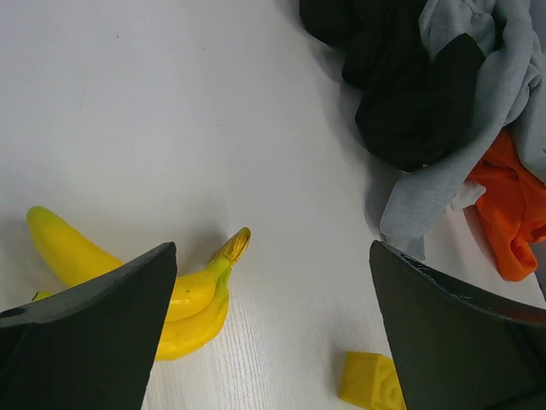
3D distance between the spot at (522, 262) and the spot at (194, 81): 66.4 cm
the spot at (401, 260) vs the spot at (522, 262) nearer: the spot at (401, 260)
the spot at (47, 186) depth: 29.9 cm
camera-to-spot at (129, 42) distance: 38.3 cm
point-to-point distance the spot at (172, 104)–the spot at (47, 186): 16.0 cm
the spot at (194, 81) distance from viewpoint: 41.2 cm
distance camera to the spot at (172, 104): 38.7 cm
